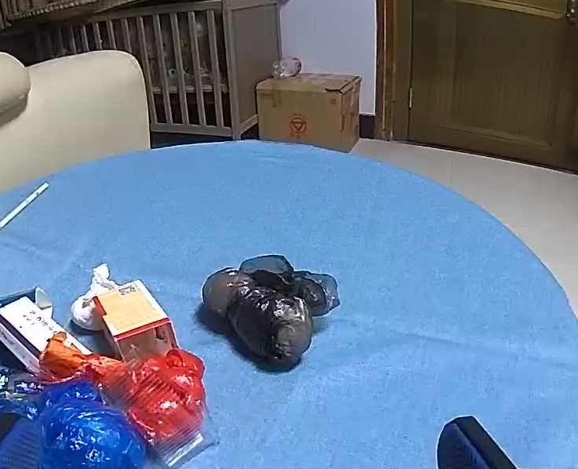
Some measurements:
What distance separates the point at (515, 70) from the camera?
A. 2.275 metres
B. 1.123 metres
A.
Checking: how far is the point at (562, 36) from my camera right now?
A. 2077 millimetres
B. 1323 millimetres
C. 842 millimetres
A.
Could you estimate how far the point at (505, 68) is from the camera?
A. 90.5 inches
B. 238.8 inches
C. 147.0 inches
A.
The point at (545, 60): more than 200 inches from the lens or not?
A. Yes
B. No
B.
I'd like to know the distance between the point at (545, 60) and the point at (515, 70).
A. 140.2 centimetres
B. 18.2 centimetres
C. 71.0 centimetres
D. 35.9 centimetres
B.
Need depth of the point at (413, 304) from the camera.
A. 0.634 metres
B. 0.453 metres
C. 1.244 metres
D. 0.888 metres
B.
